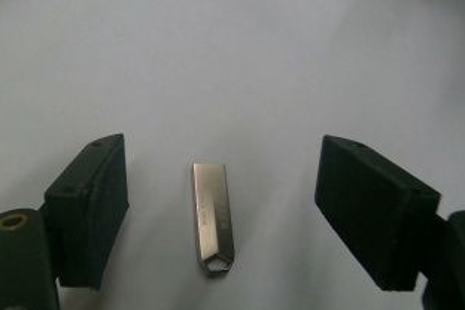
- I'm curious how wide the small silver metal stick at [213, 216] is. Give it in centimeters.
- about 1.2cm
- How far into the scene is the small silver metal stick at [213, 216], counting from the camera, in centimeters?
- about 11.7cm
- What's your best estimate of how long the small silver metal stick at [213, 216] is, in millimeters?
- about 40mm
